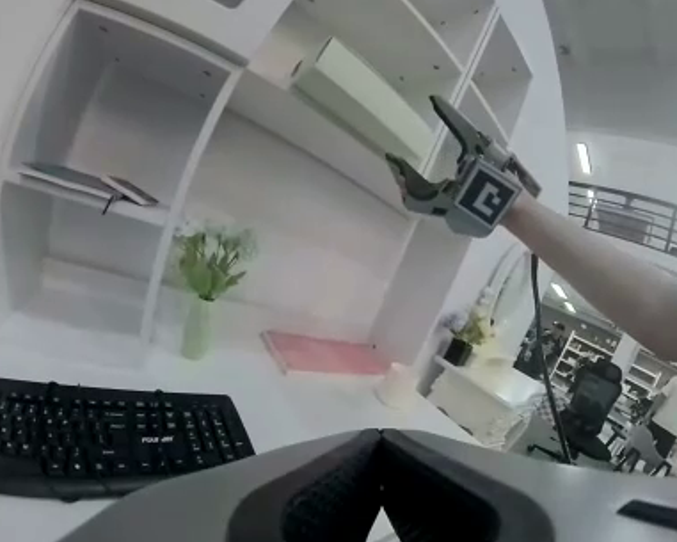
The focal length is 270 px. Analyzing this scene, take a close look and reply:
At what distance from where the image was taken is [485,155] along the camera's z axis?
272 mm

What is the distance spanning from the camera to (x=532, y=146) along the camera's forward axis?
47.21 inches

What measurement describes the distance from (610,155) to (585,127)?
61.4 centimetres

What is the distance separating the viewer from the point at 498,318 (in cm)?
153.6

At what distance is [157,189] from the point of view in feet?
1.706

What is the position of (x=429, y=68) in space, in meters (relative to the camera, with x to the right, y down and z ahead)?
(0.209, -0.519, 0.576)

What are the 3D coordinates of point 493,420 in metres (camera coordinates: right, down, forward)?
(0.666, 0.653, 0.942)

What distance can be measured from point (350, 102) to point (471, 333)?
3.957 feet

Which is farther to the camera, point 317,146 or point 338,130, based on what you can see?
point 317,146

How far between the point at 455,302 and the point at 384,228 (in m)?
0.599

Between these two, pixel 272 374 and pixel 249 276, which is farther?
pixel 249 276

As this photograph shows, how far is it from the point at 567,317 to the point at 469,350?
3452 mm

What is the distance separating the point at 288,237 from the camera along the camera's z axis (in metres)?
0.716

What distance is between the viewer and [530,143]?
3.853 ft

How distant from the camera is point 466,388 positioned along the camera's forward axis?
1089mm

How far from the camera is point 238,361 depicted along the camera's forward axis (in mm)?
554

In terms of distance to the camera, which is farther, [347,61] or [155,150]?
[155,150]
